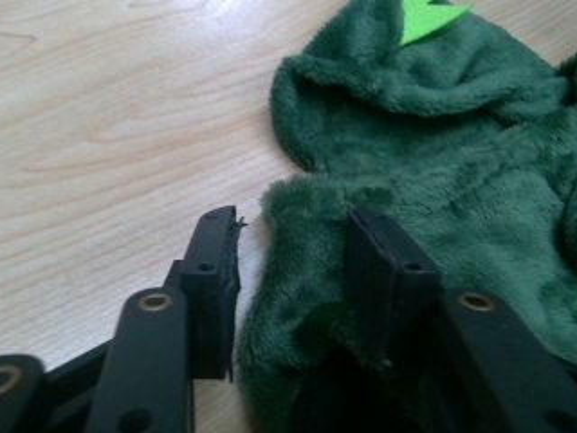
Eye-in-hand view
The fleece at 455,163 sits 120 mm from the camera.
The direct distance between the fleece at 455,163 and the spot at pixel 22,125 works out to 136 mm.
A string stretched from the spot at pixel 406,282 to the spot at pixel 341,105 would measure 81 mm.
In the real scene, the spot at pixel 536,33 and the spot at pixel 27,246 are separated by 218 mm, point to point.
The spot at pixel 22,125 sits 120 mm from the camera.
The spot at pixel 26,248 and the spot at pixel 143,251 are 33 mm apart.
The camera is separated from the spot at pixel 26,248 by 106 mm.
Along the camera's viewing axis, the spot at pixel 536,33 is 182 mm out.
